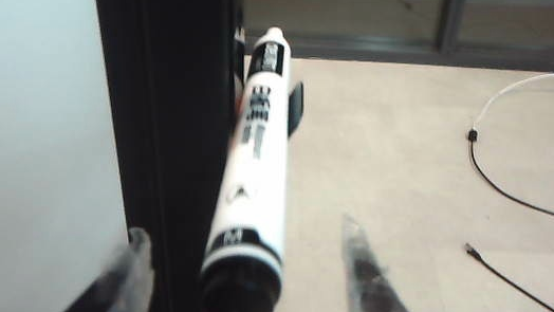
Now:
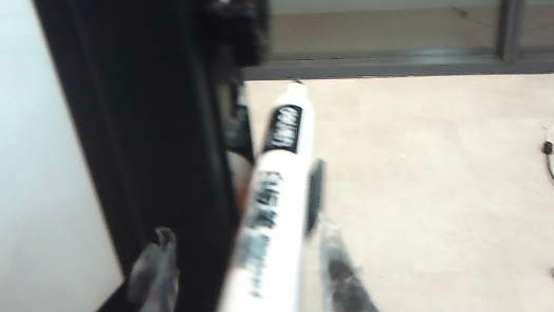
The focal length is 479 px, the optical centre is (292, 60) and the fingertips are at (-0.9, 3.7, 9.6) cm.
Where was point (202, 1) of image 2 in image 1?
out of view
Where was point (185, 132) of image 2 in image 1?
[208, 37]
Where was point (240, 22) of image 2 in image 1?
out of view
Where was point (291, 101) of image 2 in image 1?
[273, 40]
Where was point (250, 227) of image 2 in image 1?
[248, 119]
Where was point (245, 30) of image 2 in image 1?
out of view
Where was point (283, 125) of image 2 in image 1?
[270, 55]
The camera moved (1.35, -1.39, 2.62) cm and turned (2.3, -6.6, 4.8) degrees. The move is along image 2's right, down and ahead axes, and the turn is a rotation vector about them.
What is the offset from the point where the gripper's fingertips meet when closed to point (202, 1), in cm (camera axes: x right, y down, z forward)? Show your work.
In image 1: out of view, so can't triangulate
Depth by eye ≈ 8.8 cm
Right of the camera = (x - centre x) * depth / focal length = (202 - 292) * 8.8 / 479 = -1.7 cm
Down from the camera = (y - centre y) * depth / focal length = (1 - 60) * 8.8 / 479 = -1.1 cm
Offset = (right, down, depth) - fingertips = (-1.7, -1.1, 8.8) - (-0.9, 3.7, 9.6) = (-0.8, -4.8, -0.8) cm
Between the fingers? no
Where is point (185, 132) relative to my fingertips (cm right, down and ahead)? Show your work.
In image 1: (208, 37)
Lens distortion: small
With the camera's turn undone = (208, 37) rotated by (-2.3, 6.6, -4.8) degrees = (263, 61)
Shift in x = 263 - 185 = 78 px
Pixels from centre = 263 - 292 = -29 px
Depth = (focal length * move right - pixels from centre * move ahead) / shift = (479 * 1.35 - (-29) * 2.62) / 78 = (646.65 - (-75.98)) / 78 = 722.63 / 78 = 9.3 cm
Right of the camera = (x - centre x) * depth / focal length = (185 - 292) * 9.3 / 479 = -2.1 cm
Down from the camera = (y - centre y) * depth / focal length = (132 - 60) * 9.3 / 479 = 1.4 cm
Offset = (right, down, depth) - fingertips = (-2.1, 1.4, 9.3) - (-0.9, 3.7, 9.6) = (-1.2, -2.3, -0.3) cm
Between the fingers? no
